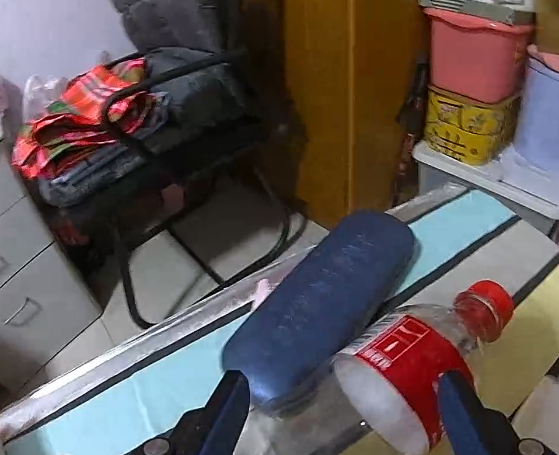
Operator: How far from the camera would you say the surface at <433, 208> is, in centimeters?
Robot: Around 28cm.
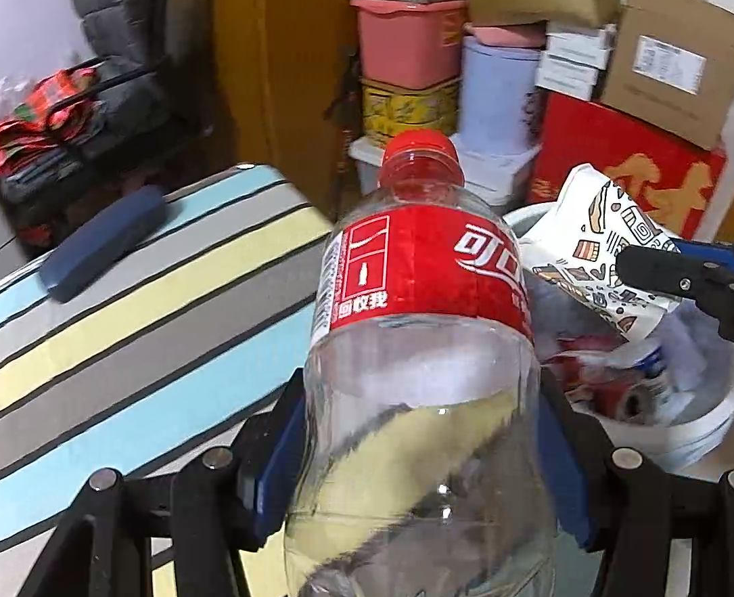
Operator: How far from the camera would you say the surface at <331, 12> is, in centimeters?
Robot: Around 76cm.
